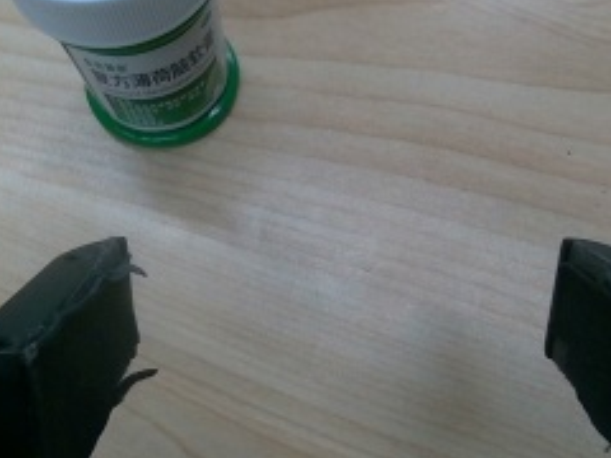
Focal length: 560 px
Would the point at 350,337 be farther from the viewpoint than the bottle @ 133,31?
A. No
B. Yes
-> B.
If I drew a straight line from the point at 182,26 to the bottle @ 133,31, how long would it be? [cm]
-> 1.0 cm
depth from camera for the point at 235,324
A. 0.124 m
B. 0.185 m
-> A.
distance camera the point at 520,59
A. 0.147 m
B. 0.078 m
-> A.
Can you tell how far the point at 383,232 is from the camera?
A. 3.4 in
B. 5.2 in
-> B.
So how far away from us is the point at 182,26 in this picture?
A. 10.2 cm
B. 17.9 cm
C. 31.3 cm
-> A.
